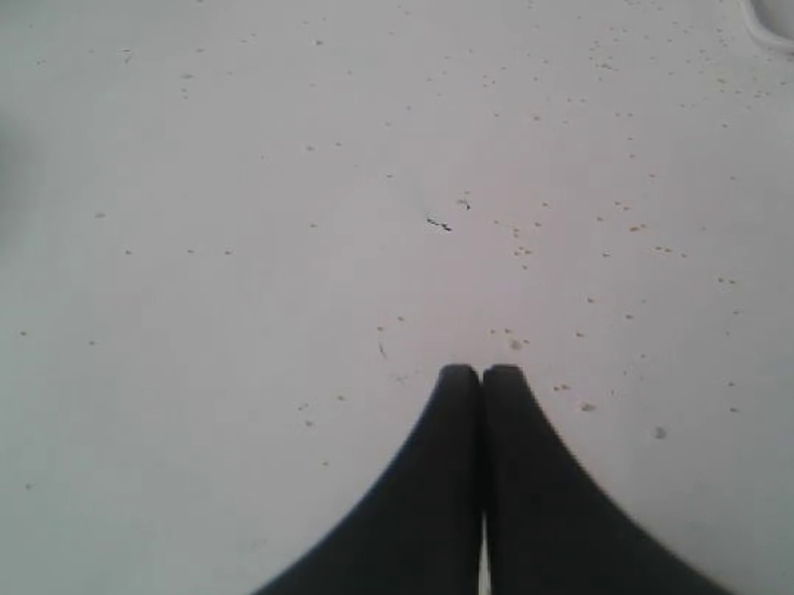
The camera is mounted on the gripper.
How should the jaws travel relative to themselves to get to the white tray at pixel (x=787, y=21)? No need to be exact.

Right: 18 centimeters, then up: 3 centimeters, then forward: 32 centimeters

